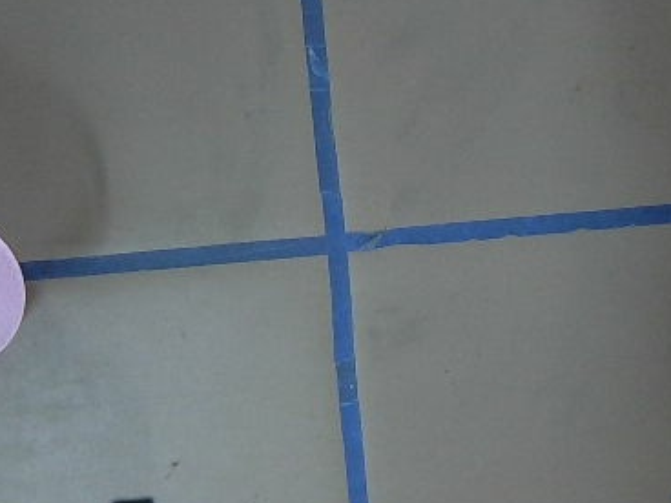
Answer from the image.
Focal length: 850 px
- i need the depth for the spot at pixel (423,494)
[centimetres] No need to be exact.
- about 45 cm
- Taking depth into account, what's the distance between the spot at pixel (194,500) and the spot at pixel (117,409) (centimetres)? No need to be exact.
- about 6 cm
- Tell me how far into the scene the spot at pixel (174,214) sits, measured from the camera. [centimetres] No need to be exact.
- about 42 cm
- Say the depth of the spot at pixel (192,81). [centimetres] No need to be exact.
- about 41 cm
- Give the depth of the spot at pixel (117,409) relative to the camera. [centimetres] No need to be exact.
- about 44 cm
